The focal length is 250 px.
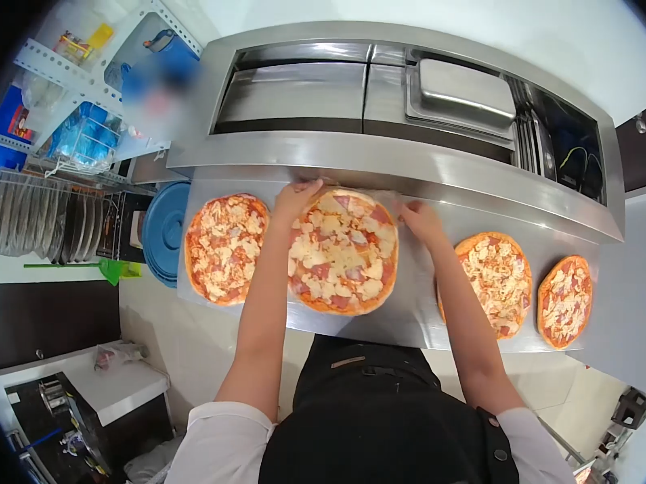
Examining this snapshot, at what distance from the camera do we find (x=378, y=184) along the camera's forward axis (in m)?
0.48

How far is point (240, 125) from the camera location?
1.737 ft

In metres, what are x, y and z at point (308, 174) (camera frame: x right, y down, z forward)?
(-0.030, -0.135, 0.479)

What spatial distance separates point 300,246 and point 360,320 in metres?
0.20

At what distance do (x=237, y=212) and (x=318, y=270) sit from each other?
0.23m

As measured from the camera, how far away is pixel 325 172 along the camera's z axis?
1.561 ft

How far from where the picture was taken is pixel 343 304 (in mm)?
475

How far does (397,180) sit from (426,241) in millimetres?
164

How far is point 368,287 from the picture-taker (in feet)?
1.57

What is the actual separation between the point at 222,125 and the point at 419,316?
2.147 feet

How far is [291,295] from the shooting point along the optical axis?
495 millimetres

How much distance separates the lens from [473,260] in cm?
44.6

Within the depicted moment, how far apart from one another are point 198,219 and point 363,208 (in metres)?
0.40

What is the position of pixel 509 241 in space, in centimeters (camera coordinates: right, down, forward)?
(40.2, -0.8, 42.5)

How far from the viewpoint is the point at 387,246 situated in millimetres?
479

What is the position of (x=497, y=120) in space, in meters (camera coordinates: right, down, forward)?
(0.361, -0.267, 0.382)

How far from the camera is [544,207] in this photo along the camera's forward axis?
0.38 metres
